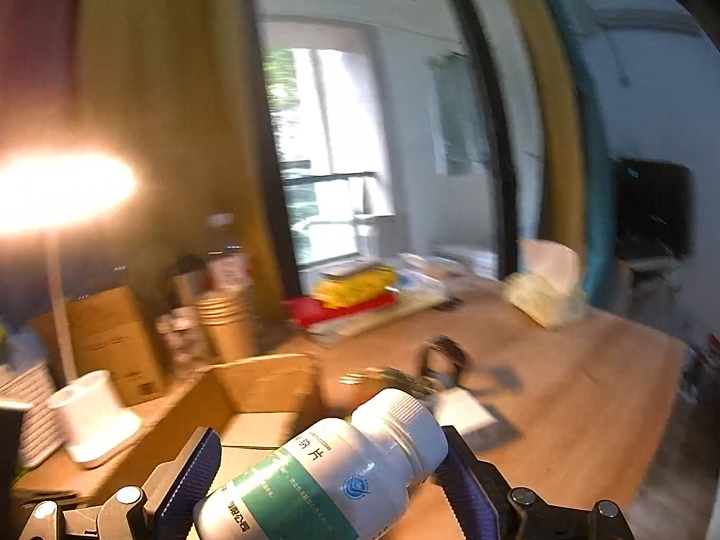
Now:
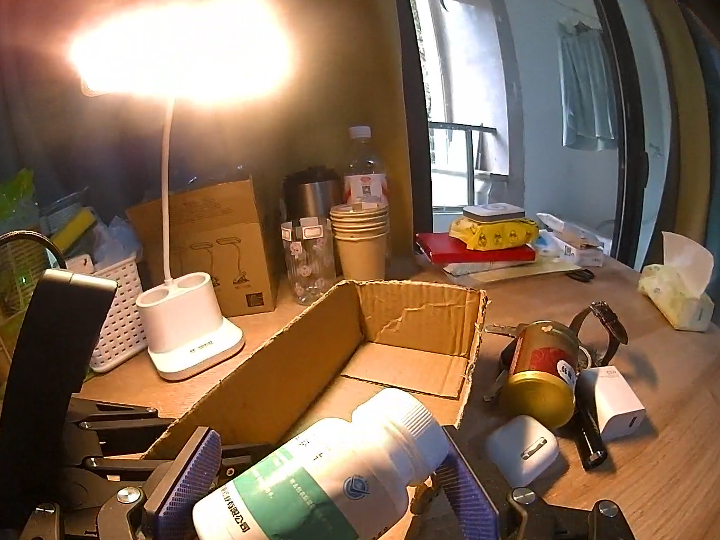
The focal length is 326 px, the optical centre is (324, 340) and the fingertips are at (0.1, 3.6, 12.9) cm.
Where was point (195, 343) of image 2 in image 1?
[102, 434]
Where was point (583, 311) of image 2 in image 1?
[423, 348]
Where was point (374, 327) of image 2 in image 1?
[239, 400]
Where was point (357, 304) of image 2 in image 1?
[220, 383]
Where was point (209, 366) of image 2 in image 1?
[116, 452]
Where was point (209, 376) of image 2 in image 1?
[117, 461]
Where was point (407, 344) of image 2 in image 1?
[267, 409]
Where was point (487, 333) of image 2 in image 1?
[346, 384]
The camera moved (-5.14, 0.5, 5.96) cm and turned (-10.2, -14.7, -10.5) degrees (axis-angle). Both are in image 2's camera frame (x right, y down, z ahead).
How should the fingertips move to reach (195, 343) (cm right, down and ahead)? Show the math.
Same point in image 1: (102, 434)
Lens distortion: too large to triangulate
Depth ~ 33.8 cm
Right of the camera ~ -14.2 cm
Down from the camera ~ 0.3 cm
From the fingertips = (right, down, depth) - fingertips = (-14.2, 0.3, 33.8) - (0.1, 3.6, 12.9) = (-14.3, -3.3, 20.9) cm
If I closed now, would that point be between the fingertips? no
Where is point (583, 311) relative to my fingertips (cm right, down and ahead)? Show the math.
Same point in image 1: (423, 348)
Lens distortion: too large to triangulate
Depth ~ 23.3 cm
Right of the camera ~ 24.2 cm
Down from the camera ~ -2.7 cm
From the fingertips = (right, down, depth) - fingertips = (24.2, -2.7, 23.3) - (0.1, 3.6, 12.9) = (24.1, -6.3, 10.4) cm
If I closed now, would that point be between the fingertips? no
